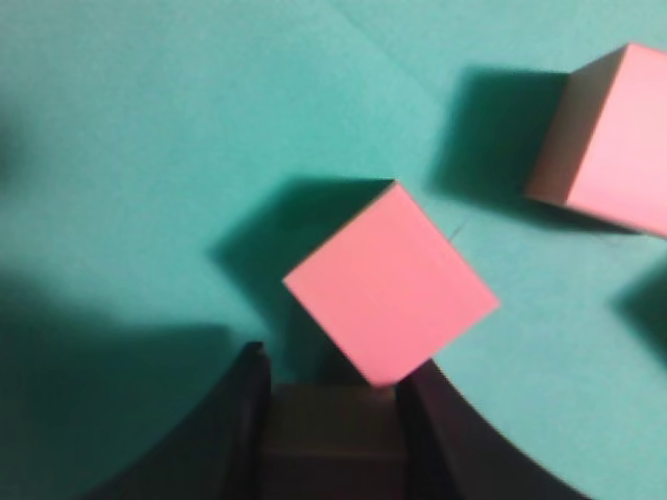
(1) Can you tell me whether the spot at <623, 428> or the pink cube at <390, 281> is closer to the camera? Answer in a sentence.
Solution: In the comparison between the spot at <623, 428> and the pink cube at <390, 281>, the closer to the camera is the pink cube at <390, 281>.
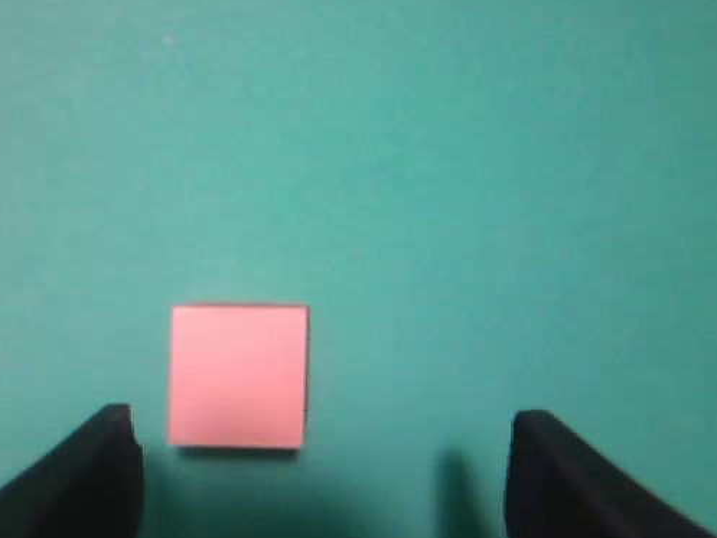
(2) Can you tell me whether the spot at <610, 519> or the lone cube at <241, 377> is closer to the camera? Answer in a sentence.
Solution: In the comparison between the spot at <610, 519> and the lone cube at <241, 377>, the closer to the camera is the spot at <610, 519>.
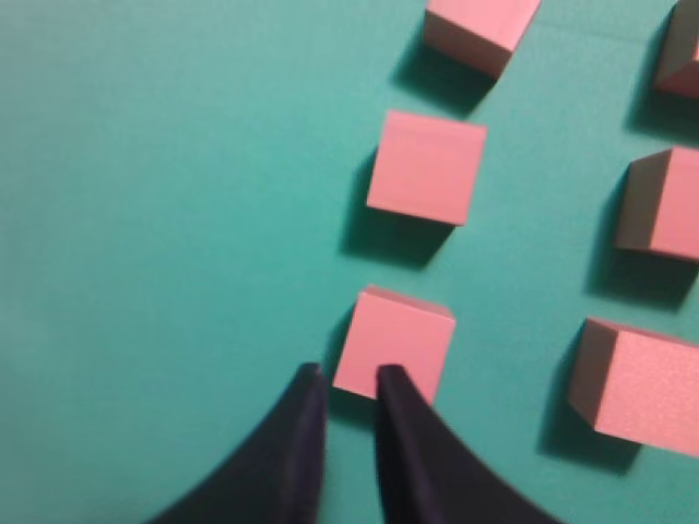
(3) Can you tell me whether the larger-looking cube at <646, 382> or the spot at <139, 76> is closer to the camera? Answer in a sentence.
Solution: In the comparison between the larger-looking cube at <646, 382> and the spot at <139, 76>, the closer to the camera is the larger-looking cube at <646, 382>.
